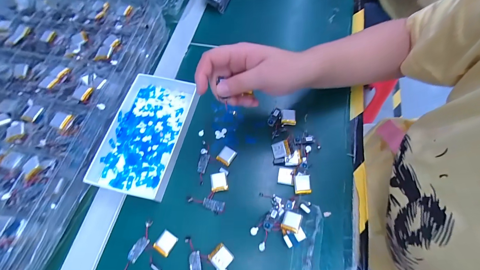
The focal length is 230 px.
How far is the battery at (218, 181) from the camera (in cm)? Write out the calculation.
Edge pixels: (219, 172), (219, 191)
Physical span ≈ 2.5 cm
Span in the image = 191 - 172 = 19 px
Distance = focal length · physical span / span in the image = 230 · 2.5 / 19 = 30.3 cm
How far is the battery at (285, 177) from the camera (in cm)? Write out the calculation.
Edge pixels: (285, 167), (285, 185)
Physical span ≈ 2.3 cm
Span in the image = 185 - 167 = 18 px
Distance = focal length · physical span / span in the image = 230 · 2.3 / 18 = 29.4 cm
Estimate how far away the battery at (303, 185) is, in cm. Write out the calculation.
Edge pixels: (302, 174), (302, 194)
Physical span ≈ 2.5 cm
Span in the image = 194 - 174 = 20 px
Distance = focal length · physical span / span in the image = 230 · 2.5 / 20 = 28.8 cm
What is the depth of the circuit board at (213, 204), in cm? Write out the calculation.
Edge pixels: (202, 202), (224, 208)
Physical span ≈ 2.8 cm
Span in the image = √((224 - 202)² + (208 - 202)²) = 23 px
Distance = focal length · physical span / span in the image = 230 · 2.8 / 23 = 28.0 cm
